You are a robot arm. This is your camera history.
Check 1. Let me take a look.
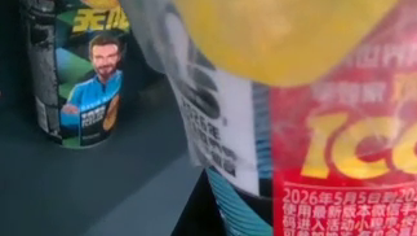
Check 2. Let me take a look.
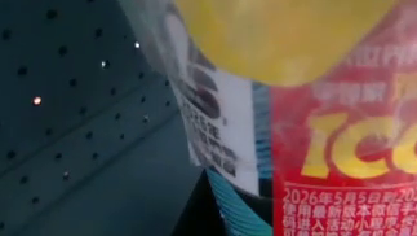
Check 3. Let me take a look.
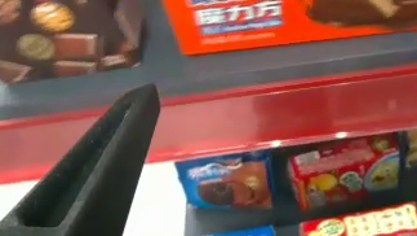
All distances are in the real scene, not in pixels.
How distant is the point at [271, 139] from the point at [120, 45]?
0.086 meters or so.
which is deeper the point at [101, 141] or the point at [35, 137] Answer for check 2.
It's the point at [101, 141].
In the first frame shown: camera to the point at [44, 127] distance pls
I'd estimate 0.403 meters.
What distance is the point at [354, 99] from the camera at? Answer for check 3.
About 0.196 meters from the camera.
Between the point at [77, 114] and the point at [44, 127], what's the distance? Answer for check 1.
Close to 0.036 meters.
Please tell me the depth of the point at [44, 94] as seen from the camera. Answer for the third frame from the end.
It's roughly 0.378 meters from the lens.
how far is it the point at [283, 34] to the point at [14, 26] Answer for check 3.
Somewhere around 0.121 meters.
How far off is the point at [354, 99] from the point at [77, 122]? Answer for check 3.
Close to 0.133 meters.
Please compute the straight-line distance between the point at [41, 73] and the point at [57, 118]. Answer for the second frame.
~0.037 meters
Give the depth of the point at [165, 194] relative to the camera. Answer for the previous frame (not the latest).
The depth is 0.326 meters.
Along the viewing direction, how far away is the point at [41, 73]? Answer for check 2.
Its depth is about 0.261 meters.
